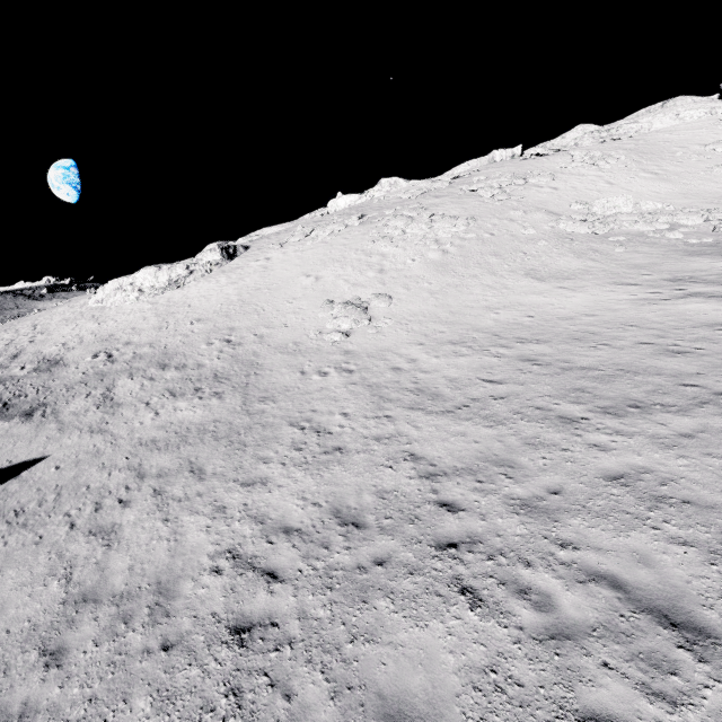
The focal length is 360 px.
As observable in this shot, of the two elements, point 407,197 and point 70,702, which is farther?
point 407,197

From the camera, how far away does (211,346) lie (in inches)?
814

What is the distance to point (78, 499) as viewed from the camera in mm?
10961

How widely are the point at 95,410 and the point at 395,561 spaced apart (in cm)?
1550

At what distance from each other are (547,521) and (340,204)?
4546 centimetres

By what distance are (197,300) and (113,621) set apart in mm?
24810

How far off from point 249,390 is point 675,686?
14.5 m

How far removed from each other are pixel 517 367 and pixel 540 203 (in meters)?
22.0

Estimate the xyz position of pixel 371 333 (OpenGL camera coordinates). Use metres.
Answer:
(0.55, 1.43, -18.69)

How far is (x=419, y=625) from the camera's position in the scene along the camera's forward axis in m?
6.04

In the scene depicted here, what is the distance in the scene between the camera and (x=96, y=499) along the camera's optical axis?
35.6 feet

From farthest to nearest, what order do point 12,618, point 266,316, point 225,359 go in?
point 266,316 → point 225,359 → point 12,618

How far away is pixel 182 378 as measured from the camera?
17891 mm

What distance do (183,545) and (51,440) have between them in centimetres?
977

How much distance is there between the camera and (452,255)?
957 inches

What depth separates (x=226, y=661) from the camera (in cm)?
613

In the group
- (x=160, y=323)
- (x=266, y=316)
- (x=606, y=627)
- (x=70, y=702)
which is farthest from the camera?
(x=160, y=323)

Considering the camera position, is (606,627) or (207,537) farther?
(207,537)

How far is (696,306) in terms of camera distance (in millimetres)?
14602

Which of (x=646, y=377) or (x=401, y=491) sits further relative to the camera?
(x=646, y=377)

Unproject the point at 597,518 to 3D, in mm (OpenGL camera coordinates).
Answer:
(4713, -3138, -7199)

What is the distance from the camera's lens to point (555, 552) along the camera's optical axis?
6734mm

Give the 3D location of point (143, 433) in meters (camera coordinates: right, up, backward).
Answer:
(-8.41, -2.82, -13.98)
